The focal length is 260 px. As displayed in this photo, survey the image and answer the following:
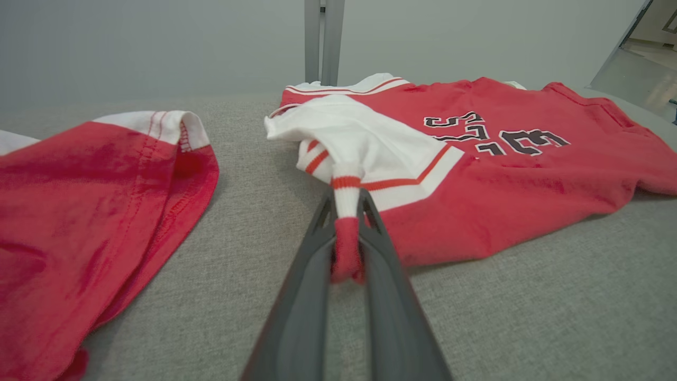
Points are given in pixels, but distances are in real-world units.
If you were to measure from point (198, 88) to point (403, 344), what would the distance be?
0.638m

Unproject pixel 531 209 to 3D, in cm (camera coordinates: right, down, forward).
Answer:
(12.9, 1.8, 17.0)

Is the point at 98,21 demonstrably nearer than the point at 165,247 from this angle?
No

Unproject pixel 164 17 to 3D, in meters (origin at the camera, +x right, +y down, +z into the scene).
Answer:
(-0.317, -0.301, 0.454)

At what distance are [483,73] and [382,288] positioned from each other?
84.6 centimetres

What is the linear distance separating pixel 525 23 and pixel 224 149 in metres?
0.833

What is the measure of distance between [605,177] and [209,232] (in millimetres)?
274

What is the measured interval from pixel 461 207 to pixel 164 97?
24.60 inches

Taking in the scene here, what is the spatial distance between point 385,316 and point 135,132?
5.90 inches

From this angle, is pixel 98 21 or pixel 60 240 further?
pixel 98 21

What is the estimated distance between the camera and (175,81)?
0.531 meters

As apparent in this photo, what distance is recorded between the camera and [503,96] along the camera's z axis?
33.2 centimetres

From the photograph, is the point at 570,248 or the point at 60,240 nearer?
the point at 60,240

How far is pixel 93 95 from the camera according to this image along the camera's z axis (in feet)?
1.646

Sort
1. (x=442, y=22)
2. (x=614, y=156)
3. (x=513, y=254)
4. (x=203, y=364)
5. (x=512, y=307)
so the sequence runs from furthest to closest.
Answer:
(x=442, y=22)
(x=614, y=156)
(x=513, y=254)
(x=512, y=307)
(x=203, y=364)

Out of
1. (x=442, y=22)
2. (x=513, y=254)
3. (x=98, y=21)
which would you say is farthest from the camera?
(x=442, y=22)

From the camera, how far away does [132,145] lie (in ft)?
0.436

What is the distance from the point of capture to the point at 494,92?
33.5 cm

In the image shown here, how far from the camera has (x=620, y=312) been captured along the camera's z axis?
0.440 feet

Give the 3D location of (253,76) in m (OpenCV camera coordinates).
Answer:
(-0.191, -0.236, 0.572)

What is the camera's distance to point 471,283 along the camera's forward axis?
139mm

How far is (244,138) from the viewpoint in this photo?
217mm

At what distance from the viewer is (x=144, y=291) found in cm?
12.1
